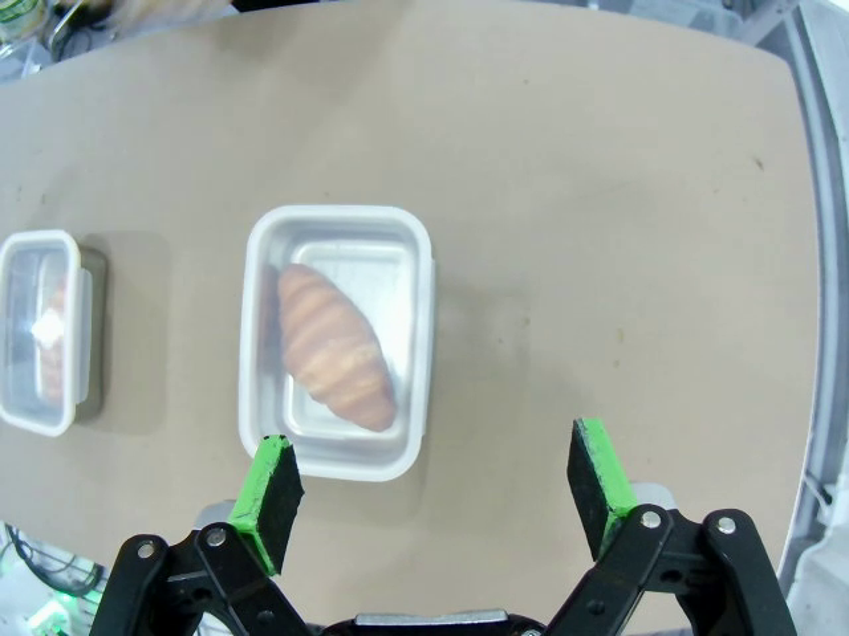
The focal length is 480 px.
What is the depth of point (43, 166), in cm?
40.4
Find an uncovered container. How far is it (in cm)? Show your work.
Position in the image: (369, 248)
Opposite edges: (330, 477), (342, 206)
Size in pixels = sqrt((342 - 330)**2 + (477 - 206)**2) = 271 px
Physical size ~ 21.0 cm
Distance = focal length * physical size / size in pixels = 480 * 21.0 / 271 = 37.2 cm
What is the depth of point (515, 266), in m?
0.382
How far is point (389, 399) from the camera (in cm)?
36.7
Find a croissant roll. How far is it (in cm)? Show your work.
Position in the image: (332, 347)
Opposite edges: (279, 296), (395, 413)
Size in pixels = sqrt((395 - 279)**2 + (413 - 296)**2) = 165 px
Physical size ~ 12.8 cm
Distance = focal length * physical size / size in pixels = 480 * 12.8 / 165 = 37.2 cm
